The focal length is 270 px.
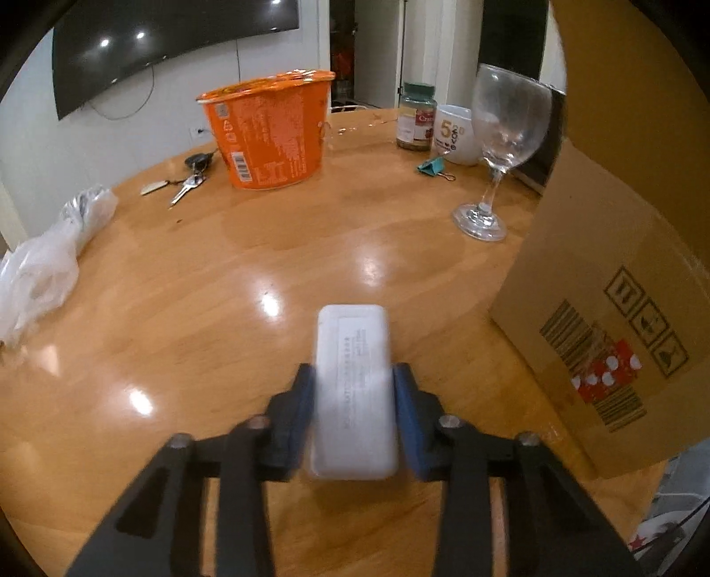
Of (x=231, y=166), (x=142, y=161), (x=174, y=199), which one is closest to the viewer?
(x=231, y=166)

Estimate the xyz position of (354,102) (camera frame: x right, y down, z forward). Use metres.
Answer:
(0.001, -2.179, 2.422)

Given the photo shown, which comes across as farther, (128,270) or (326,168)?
(326,168)

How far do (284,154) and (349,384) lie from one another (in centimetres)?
21.0

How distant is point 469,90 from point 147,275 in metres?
2.61

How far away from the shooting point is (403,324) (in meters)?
0.15

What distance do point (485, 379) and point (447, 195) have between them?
0.18 m

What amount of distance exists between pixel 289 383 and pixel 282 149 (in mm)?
200

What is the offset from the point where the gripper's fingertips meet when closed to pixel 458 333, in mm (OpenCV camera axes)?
(60, -16, 16)

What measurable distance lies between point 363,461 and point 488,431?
6.6 cm

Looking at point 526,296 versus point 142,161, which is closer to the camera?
point 526,296

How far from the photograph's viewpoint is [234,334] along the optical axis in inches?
5.69

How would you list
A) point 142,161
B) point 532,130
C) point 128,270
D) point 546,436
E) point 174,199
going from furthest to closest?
point 142,161 → point 174,199 → point 128,270 → point 532,130 → point 546,436

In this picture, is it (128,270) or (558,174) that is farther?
(128,270)

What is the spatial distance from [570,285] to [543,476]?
0.253 feet

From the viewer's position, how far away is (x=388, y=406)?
0.10 m

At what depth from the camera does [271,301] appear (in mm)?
160

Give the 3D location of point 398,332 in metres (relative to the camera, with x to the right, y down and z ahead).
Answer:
(0.024, 0.017, 0.147)

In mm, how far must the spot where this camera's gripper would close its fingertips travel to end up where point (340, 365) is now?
17

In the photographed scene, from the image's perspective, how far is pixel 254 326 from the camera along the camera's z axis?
148mm

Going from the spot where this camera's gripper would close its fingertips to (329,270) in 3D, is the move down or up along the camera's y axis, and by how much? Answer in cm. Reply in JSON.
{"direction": "up", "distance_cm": 5.4}

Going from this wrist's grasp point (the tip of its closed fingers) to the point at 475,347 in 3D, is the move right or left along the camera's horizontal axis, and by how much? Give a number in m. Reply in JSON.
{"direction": "right", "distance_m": 0.068}

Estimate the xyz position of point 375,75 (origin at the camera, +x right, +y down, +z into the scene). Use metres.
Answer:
(0.211, -2.223, 2.003)

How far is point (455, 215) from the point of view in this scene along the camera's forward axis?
8.54 inches

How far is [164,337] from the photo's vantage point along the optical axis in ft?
0.46

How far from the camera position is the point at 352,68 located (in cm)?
221.8

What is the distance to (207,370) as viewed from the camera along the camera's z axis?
130mm
